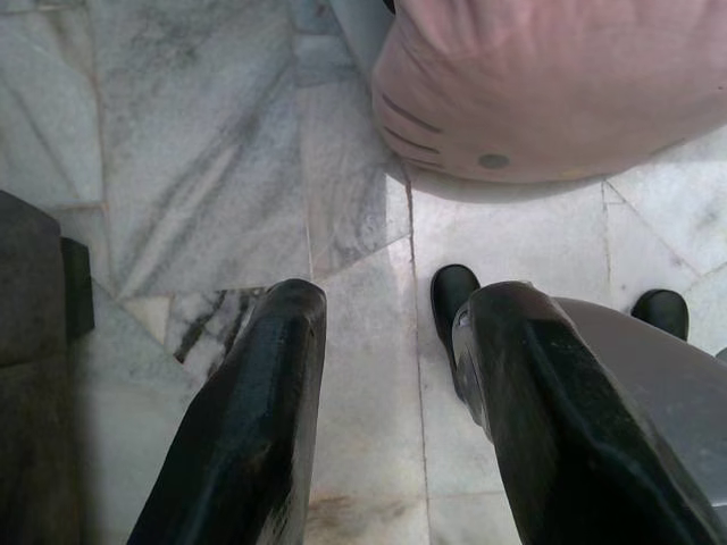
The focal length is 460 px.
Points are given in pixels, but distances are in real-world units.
Report the point-to-point distance between pixel (477, 124) and pixel (219, 258). Answer: 398 millimetres
Is pixel (602, 38) set back farther from the camera than pixel (168, 150)? (yes/no) Answer: no
I'm trying to figure out if pixel (477, 124) or pixel (230, 291) is closer to the camera. Which? Answer: pixel (477, 124)
what is distance of pixel (351, 23) to the camera Answer: 641 millimetres
